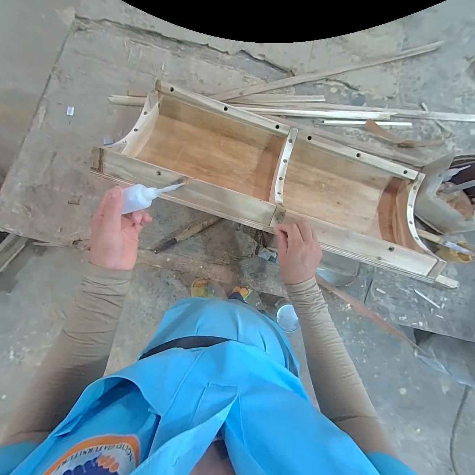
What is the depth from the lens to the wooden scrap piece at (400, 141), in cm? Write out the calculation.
Edge pixels: (363, 125), (448, 138)
Real span parallel to the image plane ~ 25.1 cm
Span in the image = sqrt((448 - 363)**2 + (138 - 125)**2) = 86 px
Focal length ~ 200 px
Depth = focal length * real span / span in the image = 200 * 25.1 / 86 = 58.4 cm
